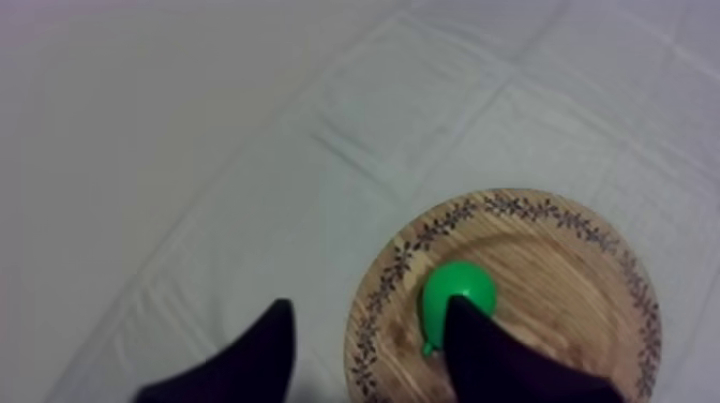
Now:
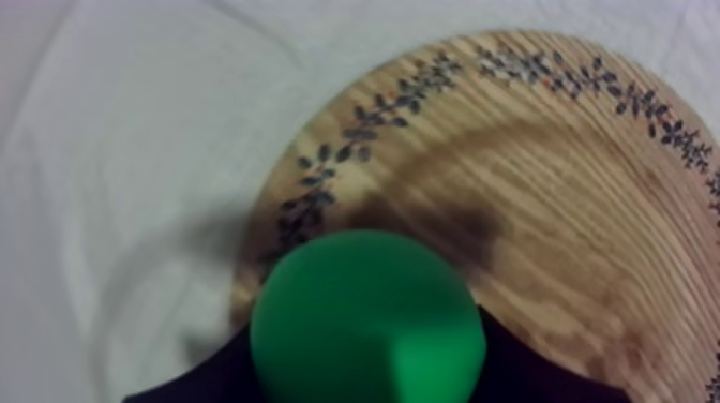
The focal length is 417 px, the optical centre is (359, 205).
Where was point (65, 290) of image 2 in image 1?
[216, 315]
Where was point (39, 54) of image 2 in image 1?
[224, 161]
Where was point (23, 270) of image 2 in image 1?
[181, 299]
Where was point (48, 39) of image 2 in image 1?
[232, 153]
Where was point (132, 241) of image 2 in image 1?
[282, 284]
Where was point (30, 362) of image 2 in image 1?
[162, 367]
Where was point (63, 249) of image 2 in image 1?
[223, 287]
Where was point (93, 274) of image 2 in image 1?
[245, 305]
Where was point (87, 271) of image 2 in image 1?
[240, 303]
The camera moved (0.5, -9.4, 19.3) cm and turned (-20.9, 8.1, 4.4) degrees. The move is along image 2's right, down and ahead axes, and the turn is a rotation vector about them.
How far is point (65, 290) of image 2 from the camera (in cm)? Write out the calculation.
Same point in image 1: (216, 315)
Lens distortion: too large to triangulate
Depth ≈ 27.7 cm
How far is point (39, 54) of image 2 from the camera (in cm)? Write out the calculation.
Same point in image 1: (224, 161)
Lens distortion: too large to triangulate
Depth ≈ 24.7 cm
